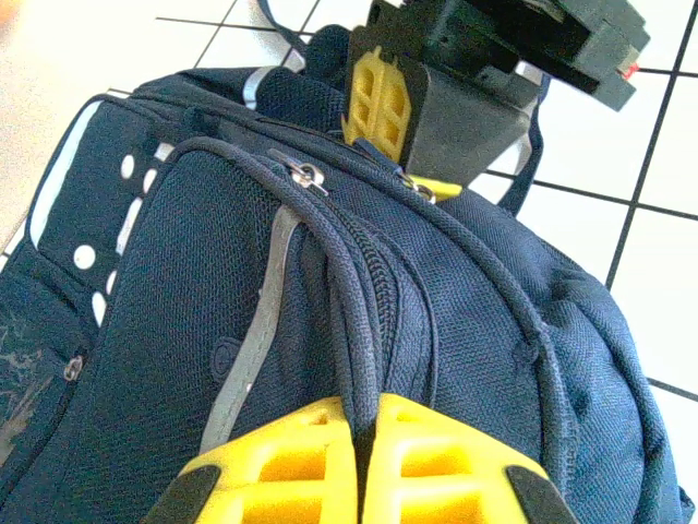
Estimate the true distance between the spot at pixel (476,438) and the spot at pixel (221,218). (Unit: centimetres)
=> Between the spot at pixel (476,438) and the spot at pixel (221,218), the distance is 10.3 centimetres.
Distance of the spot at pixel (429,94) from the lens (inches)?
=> Along the camera's viewing axis, the spot at pixel (429,94) is 5.3 inches out.
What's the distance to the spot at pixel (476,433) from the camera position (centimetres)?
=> The depth of the spot at pixel (476,433) is 7.6 centimetres.
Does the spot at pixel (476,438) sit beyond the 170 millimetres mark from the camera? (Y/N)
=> N
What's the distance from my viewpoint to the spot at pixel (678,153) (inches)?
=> Relative to the camera, the spot at pixel (678,153) sits at a depth of 10.2 inches.
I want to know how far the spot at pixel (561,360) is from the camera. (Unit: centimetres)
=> Measured from the camera, the spot at pixel (561,360) is 11.5 centimetres away.
